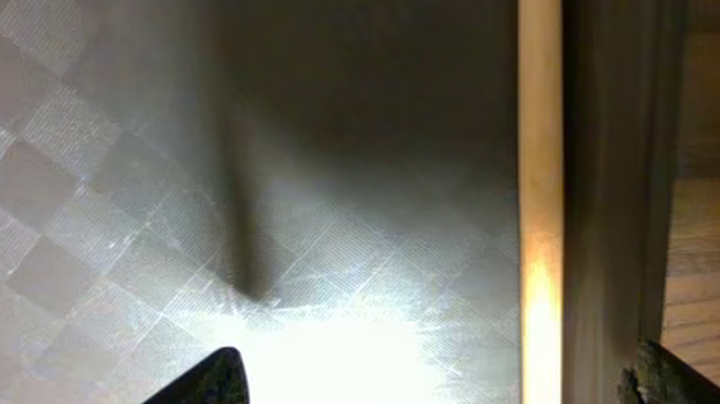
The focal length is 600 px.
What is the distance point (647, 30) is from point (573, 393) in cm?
7.3

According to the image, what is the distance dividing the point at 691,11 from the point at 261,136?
0.079 m

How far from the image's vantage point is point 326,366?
0.121 meters

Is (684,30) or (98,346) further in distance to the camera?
(98,346)

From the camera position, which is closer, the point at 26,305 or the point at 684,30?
the point at 684,30

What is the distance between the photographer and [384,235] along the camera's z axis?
0.112 meters

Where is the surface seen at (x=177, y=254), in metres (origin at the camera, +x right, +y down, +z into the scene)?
(-0.033, 0.010, 0.114)

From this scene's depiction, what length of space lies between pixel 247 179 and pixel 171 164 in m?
0.013

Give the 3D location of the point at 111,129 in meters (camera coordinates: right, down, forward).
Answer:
(-0.042, -0.013, 0.107)

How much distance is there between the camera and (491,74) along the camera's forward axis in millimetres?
102

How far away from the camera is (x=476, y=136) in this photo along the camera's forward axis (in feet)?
0.346

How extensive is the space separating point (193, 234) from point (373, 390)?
47 millimetres

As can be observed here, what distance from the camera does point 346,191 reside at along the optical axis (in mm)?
110

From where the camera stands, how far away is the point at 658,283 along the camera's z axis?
0.112m

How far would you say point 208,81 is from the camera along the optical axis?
104 millimetres

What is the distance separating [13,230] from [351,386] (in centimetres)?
6.9

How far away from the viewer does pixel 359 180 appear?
0.357ft

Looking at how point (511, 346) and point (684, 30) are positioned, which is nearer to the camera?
point (684, 30)

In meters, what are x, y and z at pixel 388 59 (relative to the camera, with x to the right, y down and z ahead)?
(0.005, -0.024, 0.102)

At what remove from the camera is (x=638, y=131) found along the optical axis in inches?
4.08

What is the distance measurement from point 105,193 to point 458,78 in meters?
0.066
